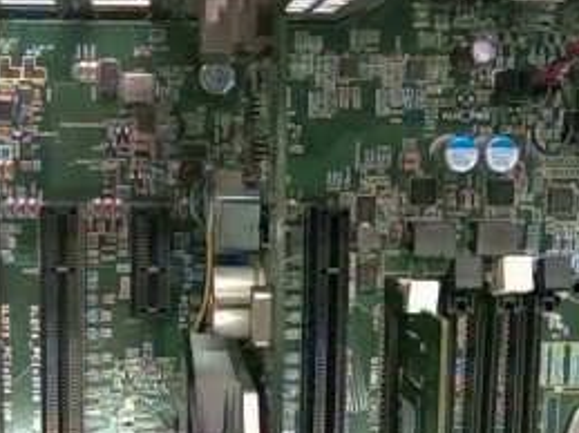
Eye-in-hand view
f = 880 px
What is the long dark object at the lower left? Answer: It is a black expansion slot.
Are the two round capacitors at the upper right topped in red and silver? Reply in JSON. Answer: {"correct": false, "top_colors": ["blue", "silver"]}
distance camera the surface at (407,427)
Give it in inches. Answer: 8.5
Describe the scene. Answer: The photo looks down on green computer circuitry crowded with small electronic components. Long black slots run up and down the picture, and two round capacitors with blue and silver tops stand out at the upper right. A grey metallic assembly with some thin wires beside it sits near the middle.
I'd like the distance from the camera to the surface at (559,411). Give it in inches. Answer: 8.8
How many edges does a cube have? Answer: Twelve edges
